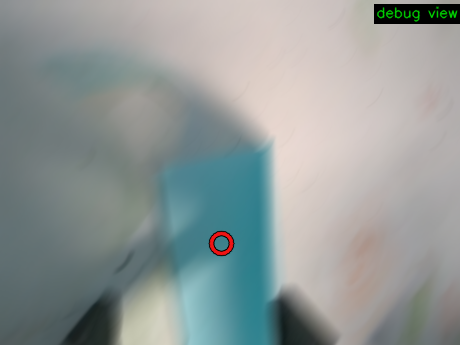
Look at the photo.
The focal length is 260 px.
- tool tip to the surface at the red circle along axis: 0.030 meters
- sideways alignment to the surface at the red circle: right by 0.012 meters
